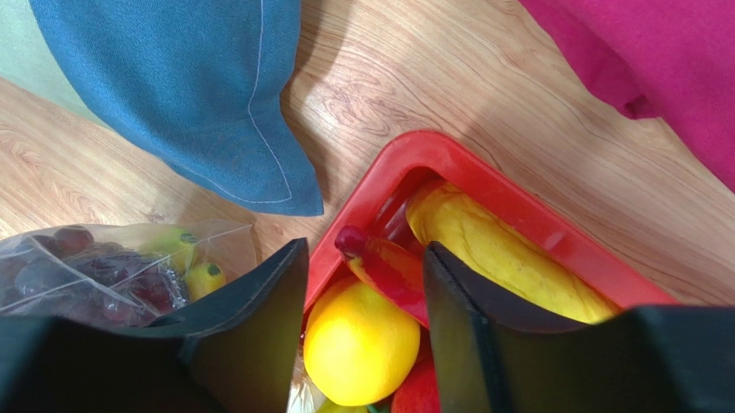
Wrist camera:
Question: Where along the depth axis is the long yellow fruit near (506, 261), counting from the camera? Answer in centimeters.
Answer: 17.2 centimeters

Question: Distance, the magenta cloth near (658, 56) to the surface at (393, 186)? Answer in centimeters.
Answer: 11.3 centimeters

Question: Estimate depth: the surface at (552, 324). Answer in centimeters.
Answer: 7.0 centimeters

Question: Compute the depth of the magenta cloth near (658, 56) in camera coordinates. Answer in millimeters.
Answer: 146 millimeters

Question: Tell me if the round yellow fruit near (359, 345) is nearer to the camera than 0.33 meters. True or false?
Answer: True

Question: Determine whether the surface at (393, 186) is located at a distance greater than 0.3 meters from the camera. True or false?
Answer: False

